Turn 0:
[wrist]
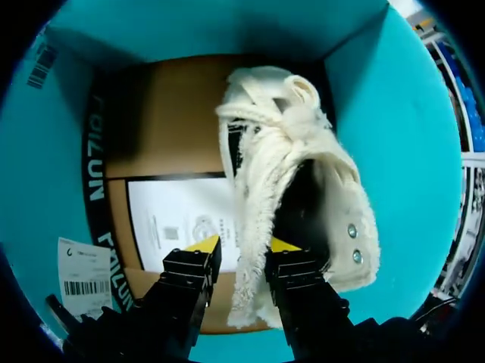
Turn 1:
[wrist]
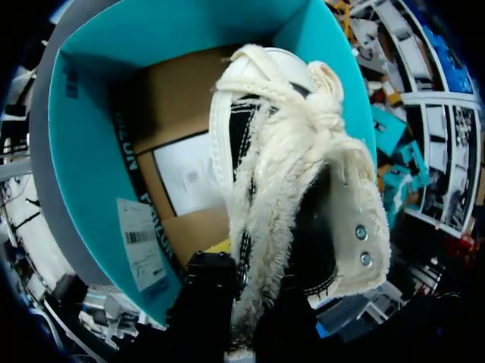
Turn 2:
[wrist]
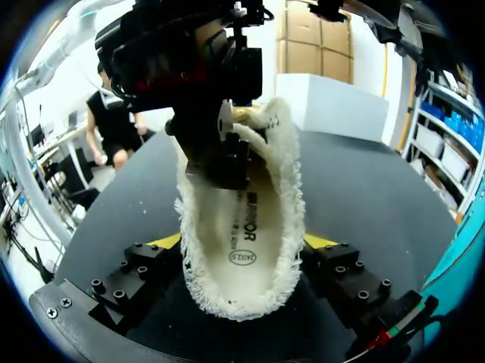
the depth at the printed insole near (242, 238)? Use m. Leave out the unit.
0.107
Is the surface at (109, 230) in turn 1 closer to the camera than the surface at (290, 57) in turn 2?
Yes.
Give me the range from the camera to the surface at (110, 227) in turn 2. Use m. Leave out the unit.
0.125
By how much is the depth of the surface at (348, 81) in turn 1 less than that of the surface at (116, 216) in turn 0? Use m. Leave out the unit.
0.033
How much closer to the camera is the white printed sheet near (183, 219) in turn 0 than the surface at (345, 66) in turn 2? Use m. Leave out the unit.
0.876
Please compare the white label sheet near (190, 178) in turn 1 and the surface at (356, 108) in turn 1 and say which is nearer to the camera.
surface at (356, 108) in turn 1
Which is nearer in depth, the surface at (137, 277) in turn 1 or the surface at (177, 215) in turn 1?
surface at (137, 277) in turn 1
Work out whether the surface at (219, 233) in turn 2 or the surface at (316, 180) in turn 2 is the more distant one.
surface at (316, 180) in turn 2
